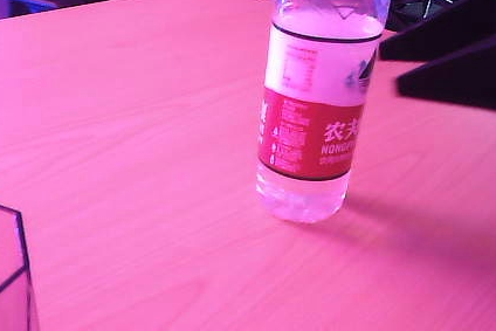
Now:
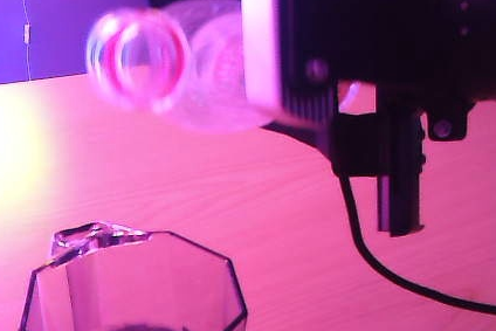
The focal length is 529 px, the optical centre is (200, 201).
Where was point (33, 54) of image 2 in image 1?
out of view
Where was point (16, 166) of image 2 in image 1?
out of view
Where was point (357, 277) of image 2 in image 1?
[203, 218]
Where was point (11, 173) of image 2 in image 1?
out of view
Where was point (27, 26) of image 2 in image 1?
out of view
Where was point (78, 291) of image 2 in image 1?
out of view
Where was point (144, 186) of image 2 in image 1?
out of view
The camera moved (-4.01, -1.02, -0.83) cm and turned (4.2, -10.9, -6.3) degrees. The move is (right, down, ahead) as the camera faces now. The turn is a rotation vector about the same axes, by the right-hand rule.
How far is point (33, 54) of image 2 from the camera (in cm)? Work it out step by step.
In image 1: out of view, so can't triangulate
Depth by eye ≈ 187.4 cm
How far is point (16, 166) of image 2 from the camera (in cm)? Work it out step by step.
In image 1: out of view, so can't triangulate
Depth by eye ≈ 50.7 cm
